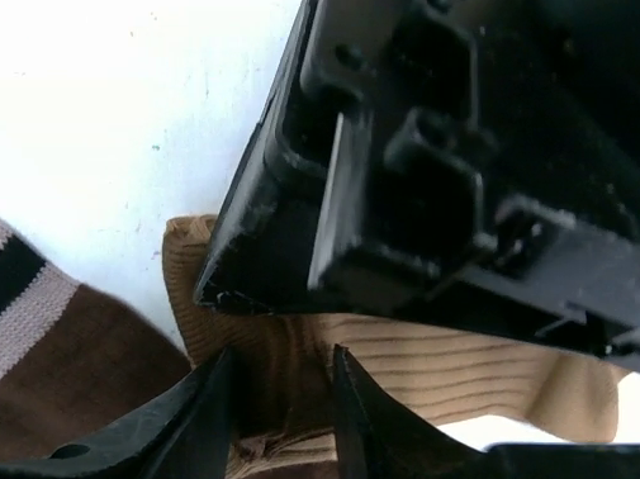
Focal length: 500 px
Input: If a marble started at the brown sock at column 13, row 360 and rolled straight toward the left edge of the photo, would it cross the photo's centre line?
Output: No.
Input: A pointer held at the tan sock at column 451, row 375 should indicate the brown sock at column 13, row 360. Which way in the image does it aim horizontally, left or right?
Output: Left.
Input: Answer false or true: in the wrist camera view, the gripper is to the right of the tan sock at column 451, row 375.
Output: False.
